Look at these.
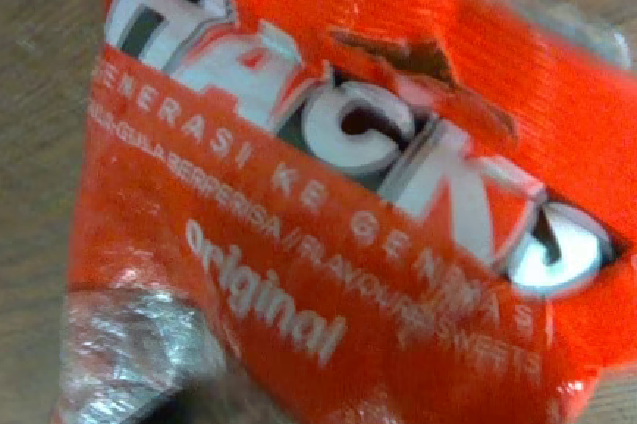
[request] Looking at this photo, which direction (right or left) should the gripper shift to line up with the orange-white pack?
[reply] right
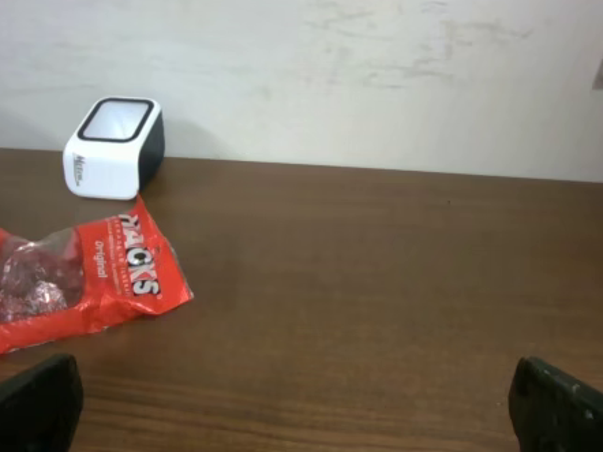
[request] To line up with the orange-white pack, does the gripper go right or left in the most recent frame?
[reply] left
